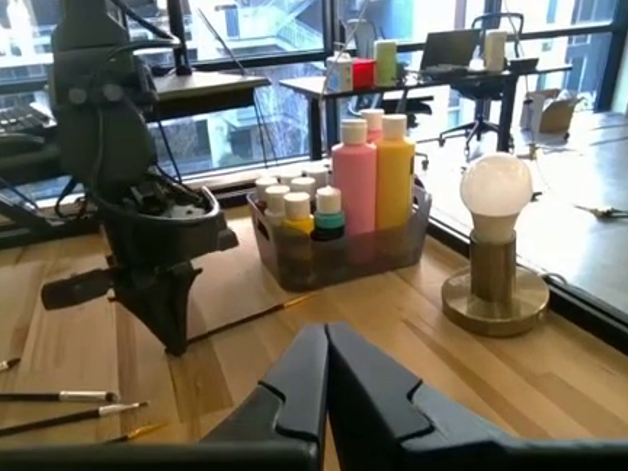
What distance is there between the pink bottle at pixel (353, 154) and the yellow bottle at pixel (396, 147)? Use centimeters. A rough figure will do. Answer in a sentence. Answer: A straight line from the pink bottle at pixel (353, 154) to the yellow bottle at pixel (396, 147) would be 5 centimeters long.
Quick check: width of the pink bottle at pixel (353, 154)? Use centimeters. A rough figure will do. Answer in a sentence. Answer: The physical width of the pink bottle at pixel (353, 154) comes out to 5 centimeters.
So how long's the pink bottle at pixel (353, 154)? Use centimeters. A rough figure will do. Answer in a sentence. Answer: From one end to the other, the pink bottle at pixel (353, 154) is roughly 13 centimeters.
